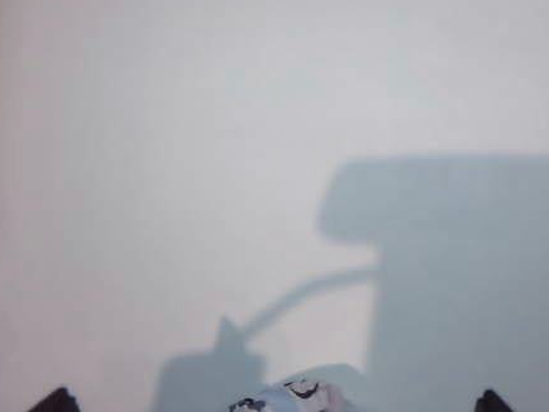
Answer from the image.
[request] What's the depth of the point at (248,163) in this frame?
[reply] Roughly 19 centimetres.
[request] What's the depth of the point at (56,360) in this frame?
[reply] Roughly 19 centimetres.
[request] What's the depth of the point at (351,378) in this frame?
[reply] Roughly 17 centimetres.
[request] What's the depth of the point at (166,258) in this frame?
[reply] Roughly 19 centimetres.
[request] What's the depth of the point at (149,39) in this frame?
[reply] Roughly 20 centimetres.
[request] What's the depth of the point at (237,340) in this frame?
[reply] Roughly 18 centimetres.
